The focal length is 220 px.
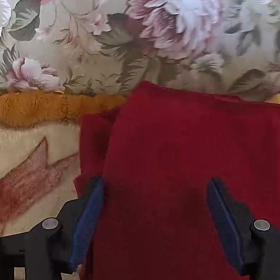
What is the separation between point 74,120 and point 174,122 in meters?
0.10

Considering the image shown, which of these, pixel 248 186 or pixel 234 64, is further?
pixel 234 64

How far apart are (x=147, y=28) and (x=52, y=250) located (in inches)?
6.67

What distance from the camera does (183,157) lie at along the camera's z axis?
0.440 ft

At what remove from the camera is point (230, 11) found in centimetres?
15.6

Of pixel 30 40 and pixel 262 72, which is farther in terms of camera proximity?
pixel 262 72

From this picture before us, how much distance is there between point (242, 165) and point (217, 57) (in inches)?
4.23

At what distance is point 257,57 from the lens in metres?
0.18

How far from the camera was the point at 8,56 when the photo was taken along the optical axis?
17.5 cm

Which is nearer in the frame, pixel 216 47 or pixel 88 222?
pixel 88 222

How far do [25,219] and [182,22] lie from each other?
0.20m

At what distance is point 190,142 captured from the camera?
139 mm

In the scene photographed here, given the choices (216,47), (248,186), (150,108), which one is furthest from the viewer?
(216,47)

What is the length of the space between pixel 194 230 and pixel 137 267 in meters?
0.04

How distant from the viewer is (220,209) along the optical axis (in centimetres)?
9.1

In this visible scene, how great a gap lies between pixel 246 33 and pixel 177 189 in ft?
0.50

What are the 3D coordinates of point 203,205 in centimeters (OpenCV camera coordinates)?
(3.6, 3.8, 12.0)

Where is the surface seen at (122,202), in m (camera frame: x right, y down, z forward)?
(-0.010, 0.035, 0.119)

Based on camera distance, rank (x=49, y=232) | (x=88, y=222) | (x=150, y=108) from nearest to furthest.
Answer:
(x=49, y=232)
(x=88, y=222)
(x=150, y=108)

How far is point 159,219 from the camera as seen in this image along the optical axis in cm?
11.5

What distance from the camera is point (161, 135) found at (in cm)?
14.1

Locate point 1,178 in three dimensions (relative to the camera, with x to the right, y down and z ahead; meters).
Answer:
(-0.112, 0.032, 0.152)

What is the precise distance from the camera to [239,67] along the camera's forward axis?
7.59 inches
